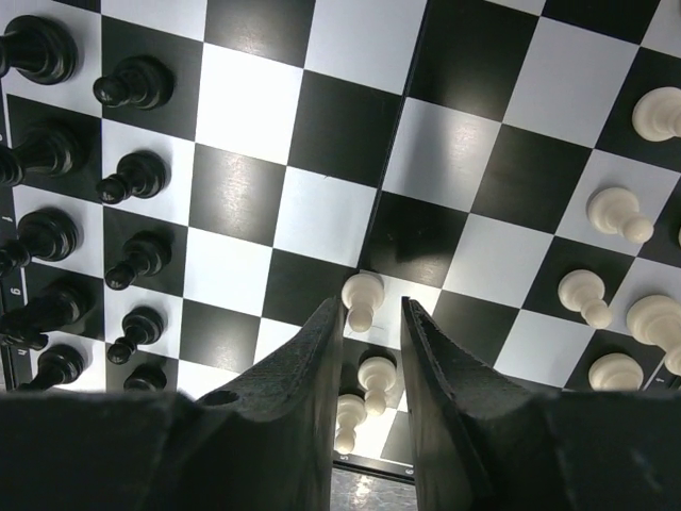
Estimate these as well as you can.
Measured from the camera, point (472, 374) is 0.084 m away.
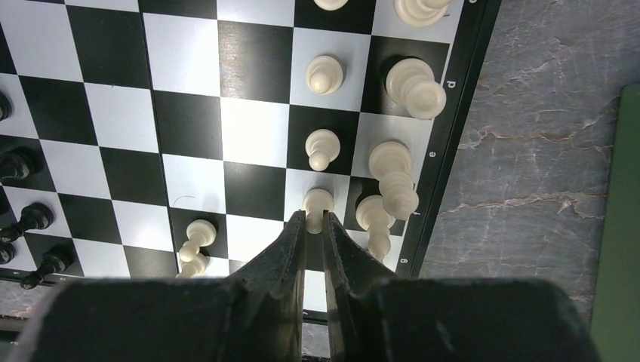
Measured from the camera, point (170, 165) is 0.164 m away.
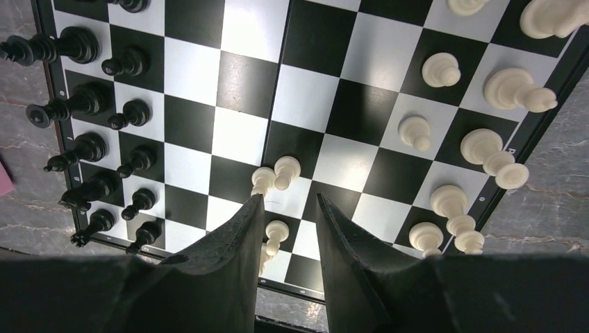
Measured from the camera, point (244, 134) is 0.178 m away.
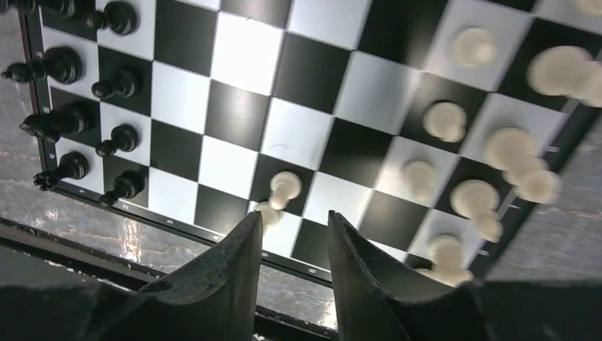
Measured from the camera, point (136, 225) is 0.251 m away.
